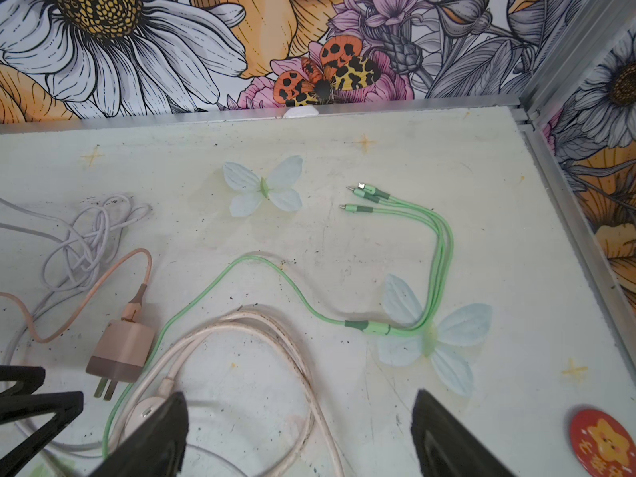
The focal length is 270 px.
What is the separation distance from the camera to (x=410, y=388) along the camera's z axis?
9.43 inches

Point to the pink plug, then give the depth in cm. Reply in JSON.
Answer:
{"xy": [122, 352], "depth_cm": 21.8}

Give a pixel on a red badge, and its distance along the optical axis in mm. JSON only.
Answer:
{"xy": [604, 443], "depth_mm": 223}

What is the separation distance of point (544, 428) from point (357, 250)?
210 mm

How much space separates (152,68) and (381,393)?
0.467 metres

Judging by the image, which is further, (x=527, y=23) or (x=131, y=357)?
(x=527, y=23)

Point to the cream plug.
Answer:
(143, 412)

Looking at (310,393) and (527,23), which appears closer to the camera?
(310,393)

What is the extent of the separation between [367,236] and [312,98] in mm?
239

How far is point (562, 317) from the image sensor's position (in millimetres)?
271

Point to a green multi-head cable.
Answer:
(297,290)

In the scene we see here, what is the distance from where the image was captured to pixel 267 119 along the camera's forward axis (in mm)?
409

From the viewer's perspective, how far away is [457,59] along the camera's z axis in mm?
390

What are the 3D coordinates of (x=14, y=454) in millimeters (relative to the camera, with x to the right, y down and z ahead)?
(-182, 120, 141)

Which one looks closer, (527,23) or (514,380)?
(514,380)

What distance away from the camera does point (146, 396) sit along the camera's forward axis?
23.1cm

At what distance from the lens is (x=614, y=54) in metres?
0.349

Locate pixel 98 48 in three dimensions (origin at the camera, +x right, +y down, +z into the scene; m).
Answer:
(-0.283, -0.229, 0.339)

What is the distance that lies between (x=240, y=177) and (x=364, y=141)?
0.171 metres

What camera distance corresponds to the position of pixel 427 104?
0.424 meters

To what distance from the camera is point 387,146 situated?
36.7 cm
